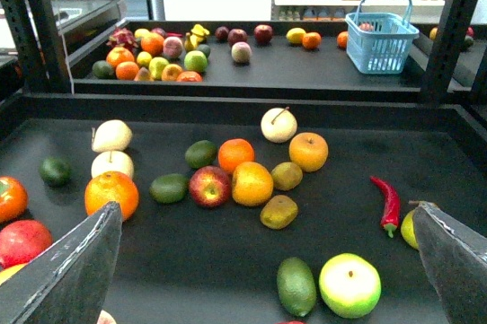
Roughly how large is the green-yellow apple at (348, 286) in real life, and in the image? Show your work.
True size ≈ 8.6 cm
Opposite edges: (328, 306), (370, 265)
Apparent size = √((370 − 328)² + (306 − 265)²) = 59 px
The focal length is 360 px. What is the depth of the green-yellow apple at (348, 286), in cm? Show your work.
Depth = focal length × true size ÷ apparent size = 360 × 8.6 ÷ 59 = 52.5 cm
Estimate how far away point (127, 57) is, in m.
1.398
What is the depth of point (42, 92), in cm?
105.0
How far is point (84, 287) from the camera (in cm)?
8.0
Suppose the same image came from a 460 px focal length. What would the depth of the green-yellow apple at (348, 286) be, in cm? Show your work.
Depth = focal length × true size ÷ apparent size = 460 × 8.6 ÷ 59 = 67.1 cm
